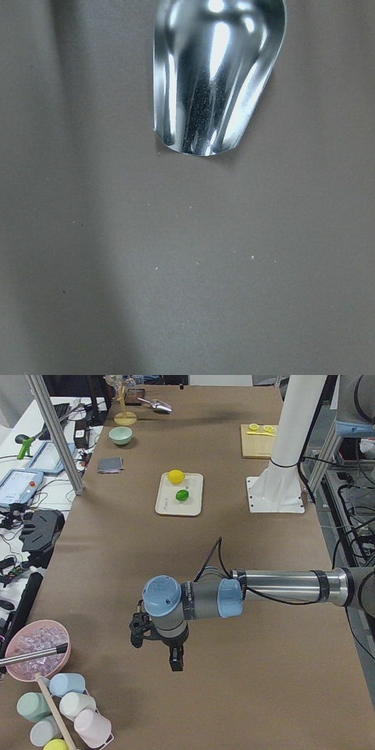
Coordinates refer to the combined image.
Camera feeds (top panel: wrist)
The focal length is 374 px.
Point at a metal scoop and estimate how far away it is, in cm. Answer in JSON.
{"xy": [218, 67], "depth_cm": 29.3}
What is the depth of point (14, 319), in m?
0.33
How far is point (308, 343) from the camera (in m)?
0.33
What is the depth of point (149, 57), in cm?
31.7
